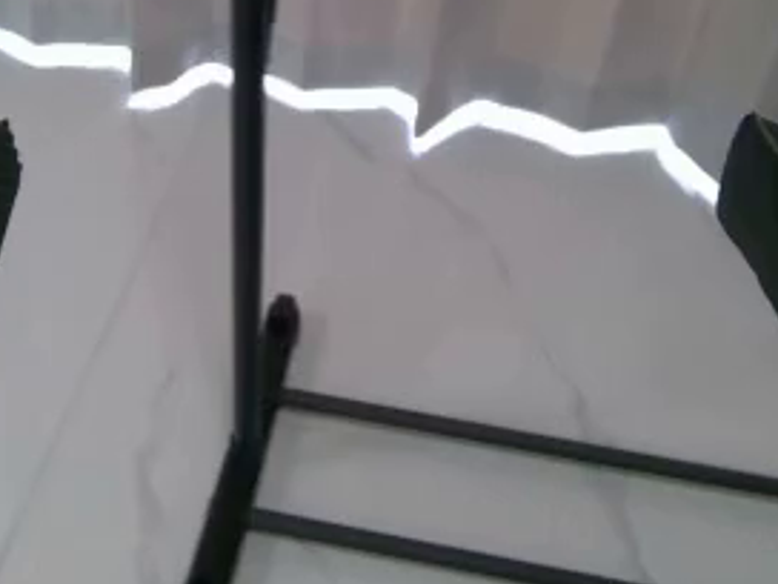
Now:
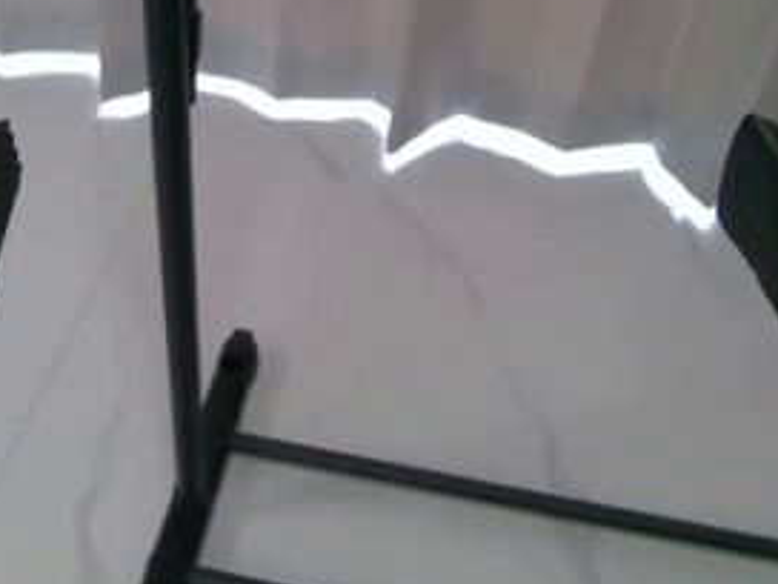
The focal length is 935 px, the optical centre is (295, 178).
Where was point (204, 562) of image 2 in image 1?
[260, 505]
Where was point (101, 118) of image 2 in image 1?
[131, 109]
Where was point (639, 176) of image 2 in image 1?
[653, 154]
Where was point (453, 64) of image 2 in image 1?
[475, 53]
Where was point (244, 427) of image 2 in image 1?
[291, 384]
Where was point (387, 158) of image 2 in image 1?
[414, 142]
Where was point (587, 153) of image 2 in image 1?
[604, 133]
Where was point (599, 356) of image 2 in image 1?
[621, 319]
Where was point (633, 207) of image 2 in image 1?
[648, 183]
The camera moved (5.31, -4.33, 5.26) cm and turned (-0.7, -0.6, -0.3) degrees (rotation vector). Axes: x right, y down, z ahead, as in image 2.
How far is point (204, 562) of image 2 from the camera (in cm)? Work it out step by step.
In image 1: (260, 505)
Lens distortion: small
With the camera's turn undone = (260, 505) rotated by (0.7, 0.6, 0.3) degrees = (268, 492)
Shift in y = 492 - 562 = -70 px
Pixels from centre = 492 - 178 = 314 px
Depth = (focal length * move down - pixels from centre * move ahead) / shift = (935 * (-4.33) - 314 * 5.26) / (-70) = (-4048.55 - 1651.64) / (-70) = -5700.19 / (-70) = 81.4 cm
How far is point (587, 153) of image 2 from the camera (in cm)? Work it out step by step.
In image 1: (604, 133)
Lens distortion: small
With the camera's turn undone = (604, 133) rotated by (0.7, 0.6, 0.3) degrees = (615, 123)
Shift in y = 123 - 153 = -30 px
Pixels from centre = 123 - 178 = -55 px
Depth = (focal length * move down - pixels from centre * move ahead) / shift = (935 * (-4.33) - (-55) * 5.26) / (-30) = (-4048.55 - (-289.3)) / (-30) = -3759.25 / (-30) = 125.3 cm
